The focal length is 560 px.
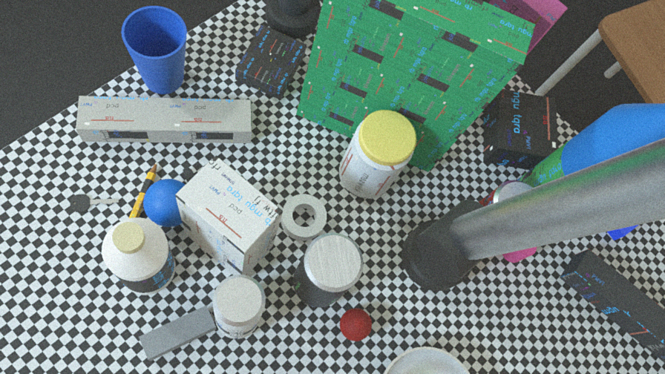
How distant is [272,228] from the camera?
2.020 feet

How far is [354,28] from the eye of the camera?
59.3 centimetres

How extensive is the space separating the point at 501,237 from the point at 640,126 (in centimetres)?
18.2

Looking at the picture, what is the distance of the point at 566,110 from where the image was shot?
75.91 inches

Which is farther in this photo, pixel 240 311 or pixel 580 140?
pixel 580 140

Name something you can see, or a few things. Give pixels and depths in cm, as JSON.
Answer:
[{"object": "can", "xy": [238, 306], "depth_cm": 56.8}, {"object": "box", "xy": [163, 119], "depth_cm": 72.6}]

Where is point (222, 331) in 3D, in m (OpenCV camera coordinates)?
(-0.128, 0.168, 0.656)

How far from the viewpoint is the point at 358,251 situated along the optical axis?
2.041 ft

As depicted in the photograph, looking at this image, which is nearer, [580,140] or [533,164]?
[580,140]

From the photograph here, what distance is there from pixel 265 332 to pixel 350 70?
1.096 feet

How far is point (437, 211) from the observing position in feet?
2.591

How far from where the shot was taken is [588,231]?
0.455 metres

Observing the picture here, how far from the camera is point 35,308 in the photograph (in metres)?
0.658

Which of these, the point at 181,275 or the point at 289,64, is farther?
the point at 289,64

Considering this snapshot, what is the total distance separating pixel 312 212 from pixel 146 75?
0.919 ft

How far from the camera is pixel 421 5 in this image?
0.550 m

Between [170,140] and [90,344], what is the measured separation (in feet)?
0.890

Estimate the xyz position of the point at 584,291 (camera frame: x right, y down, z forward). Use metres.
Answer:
(0.344, 0.142, 0.769)
